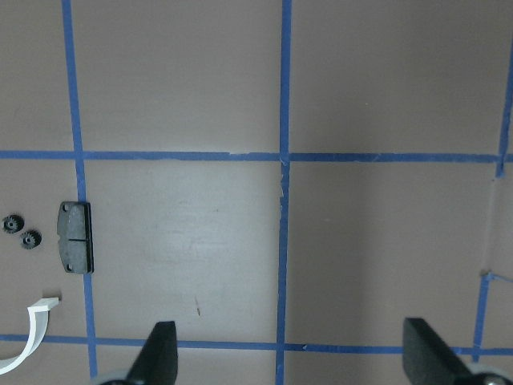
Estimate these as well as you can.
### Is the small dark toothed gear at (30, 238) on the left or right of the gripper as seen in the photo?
left

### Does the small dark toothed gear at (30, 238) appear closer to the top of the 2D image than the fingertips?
yes

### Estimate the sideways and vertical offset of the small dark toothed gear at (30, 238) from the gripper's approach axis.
left: 289 mm, down: 28 mm

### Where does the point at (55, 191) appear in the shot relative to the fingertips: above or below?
above

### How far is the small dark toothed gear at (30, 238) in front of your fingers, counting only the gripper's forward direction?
282 mm

